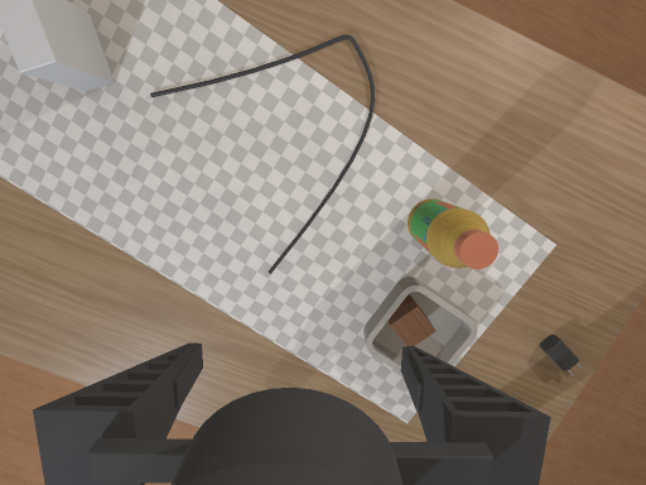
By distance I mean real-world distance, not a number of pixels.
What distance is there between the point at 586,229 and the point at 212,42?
0.458 metres

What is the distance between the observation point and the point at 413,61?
15.02 inches

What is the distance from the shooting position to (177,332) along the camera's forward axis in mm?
451

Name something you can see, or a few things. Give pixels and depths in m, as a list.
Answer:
- plug (559,353): 0.430 m
- cube (410,322): 0.402 m
- bottle (452,234): 0.306 m
- box (54,43): 0.307 m
- tray (442,320): 0.441 m

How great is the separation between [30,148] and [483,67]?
49.5 cm

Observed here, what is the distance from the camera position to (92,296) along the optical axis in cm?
44.1

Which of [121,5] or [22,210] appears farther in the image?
[22,210]

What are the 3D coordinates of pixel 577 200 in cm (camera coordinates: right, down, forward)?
(28.5, -4.7, 41.2)

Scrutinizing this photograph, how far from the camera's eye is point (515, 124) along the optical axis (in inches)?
15.54

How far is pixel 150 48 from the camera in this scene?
38.0cm

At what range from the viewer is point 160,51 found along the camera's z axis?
38.0cm

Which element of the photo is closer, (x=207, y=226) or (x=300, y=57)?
(x=300, y=57)

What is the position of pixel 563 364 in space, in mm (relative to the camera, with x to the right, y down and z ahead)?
(284, 144, 434)

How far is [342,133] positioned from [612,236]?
331mm

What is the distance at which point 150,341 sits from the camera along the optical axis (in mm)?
454

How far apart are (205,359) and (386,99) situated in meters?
0.374

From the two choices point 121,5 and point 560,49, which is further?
point 560,49

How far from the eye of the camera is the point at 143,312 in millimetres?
445
